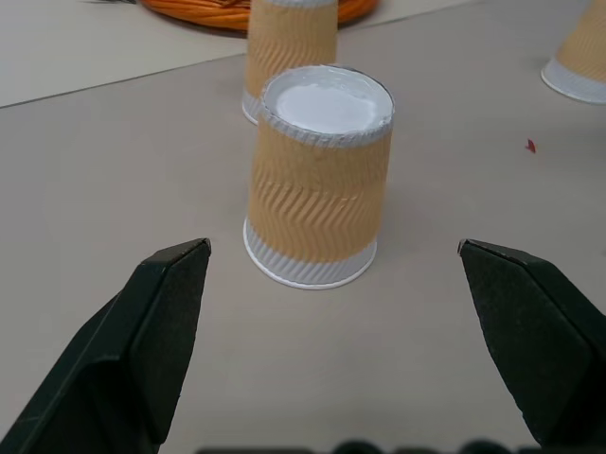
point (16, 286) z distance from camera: 6.8 in.
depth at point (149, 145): 9.7 in.
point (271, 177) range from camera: 6.1 in.
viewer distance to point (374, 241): 7.8 in.
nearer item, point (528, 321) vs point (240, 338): Point (528, 321).
